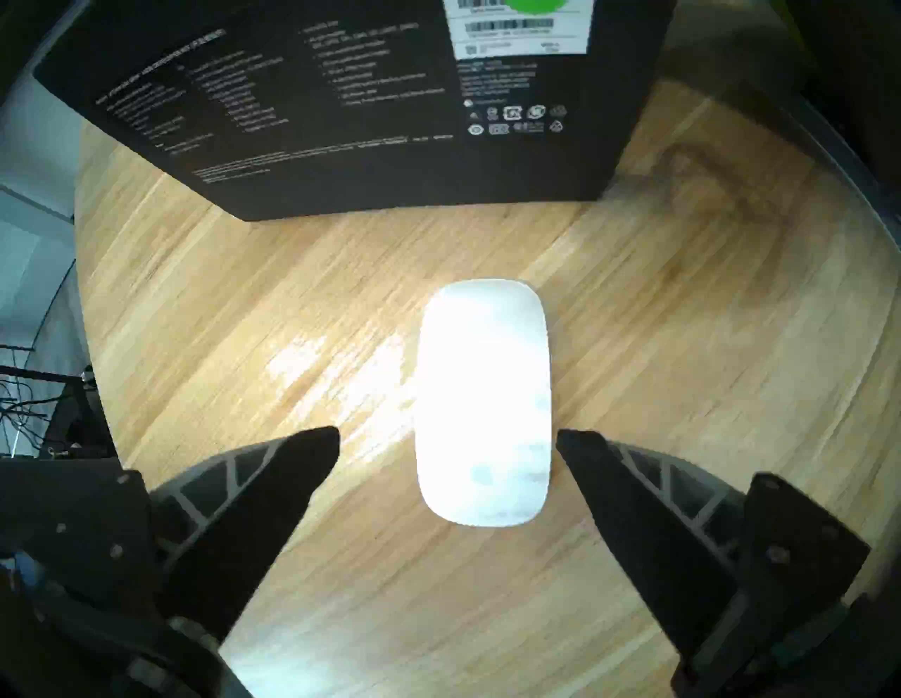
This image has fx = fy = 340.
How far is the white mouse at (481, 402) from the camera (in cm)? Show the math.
True span ≈ 11.3 cm
Edge pixels: (480, 279), (484, 526)
Span in the image = √((484 − 480)² + (526 − 279)²) = 247 px
Distance from the camera = focal length × true span ÷ span in the image = 340 × 11.3 ÷ 247 = 15.6 cm
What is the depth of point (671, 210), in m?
0.159
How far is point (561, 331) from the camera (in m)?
0.160
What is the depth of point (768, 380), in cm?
13.7
